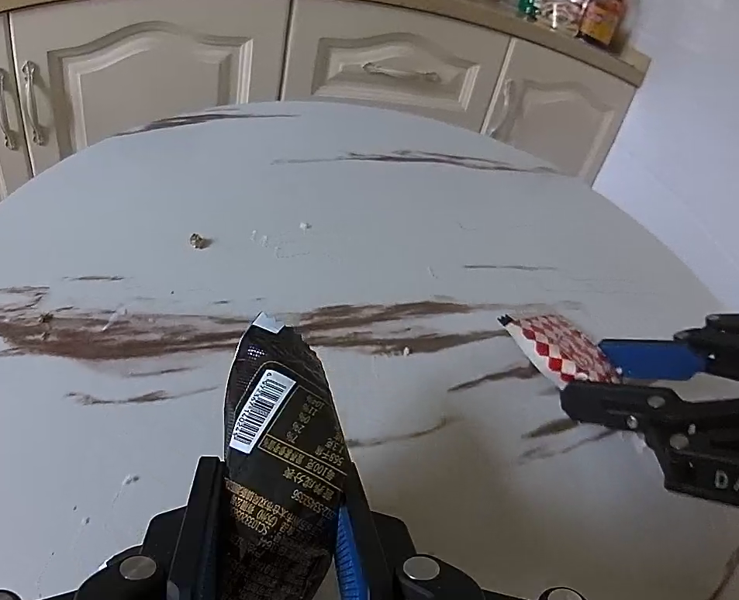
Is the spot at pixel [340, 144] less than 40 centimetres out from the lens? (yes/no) yes
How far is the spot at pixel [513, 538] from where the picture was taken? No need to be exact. I'd say 15 centimetres.
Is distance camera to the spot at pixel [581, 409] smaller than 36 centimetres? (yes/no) yes
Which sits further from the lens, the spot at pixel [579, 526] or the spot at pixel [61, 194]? The spot at pixel [61, 194], I'd say.
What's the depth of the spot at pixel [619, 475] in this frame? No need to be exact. The depth is 18 centimetres.
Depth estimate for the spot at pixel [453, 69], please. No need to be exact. Approximately 77 centimetres.
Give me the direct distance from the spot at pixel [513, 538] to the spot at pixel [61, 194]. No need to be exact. They're about 27 centimetres apart.
